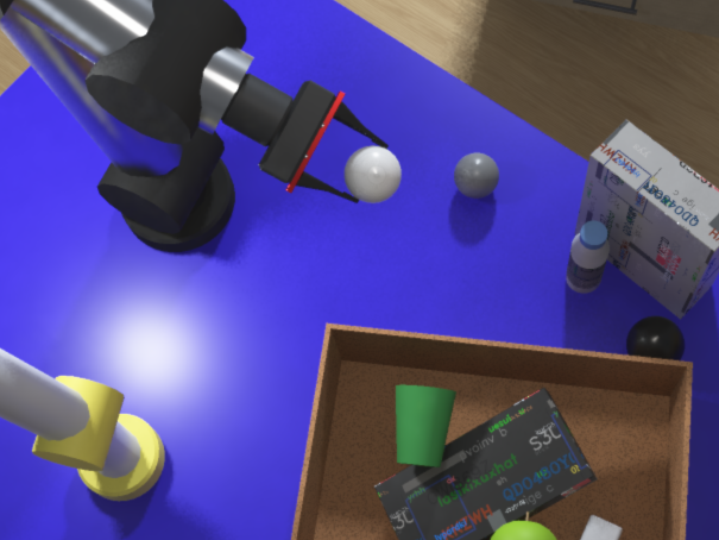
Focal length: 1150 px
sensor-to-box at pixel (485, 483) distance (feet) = 4.0
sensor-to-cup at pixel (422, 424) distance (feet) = 4.0
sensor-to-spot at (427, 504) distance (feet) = 4.1
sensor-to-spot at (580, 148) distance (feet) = 7.9
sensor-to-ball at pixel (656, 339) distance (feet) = 4.2
